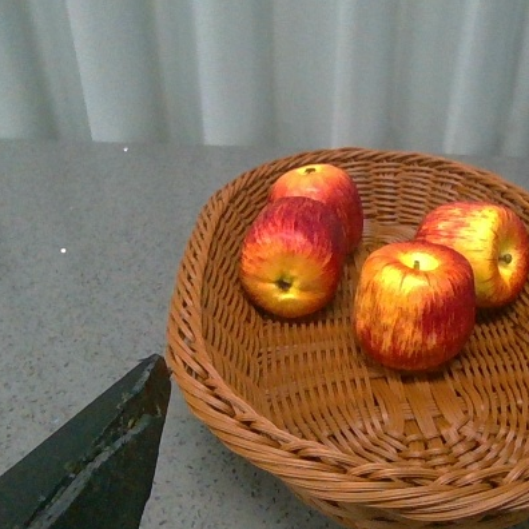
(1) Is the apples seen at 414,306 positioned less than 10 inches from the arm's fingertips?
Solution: yes
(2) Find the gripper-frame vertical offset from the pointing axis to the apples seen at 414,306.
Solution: down: 3.5 inches
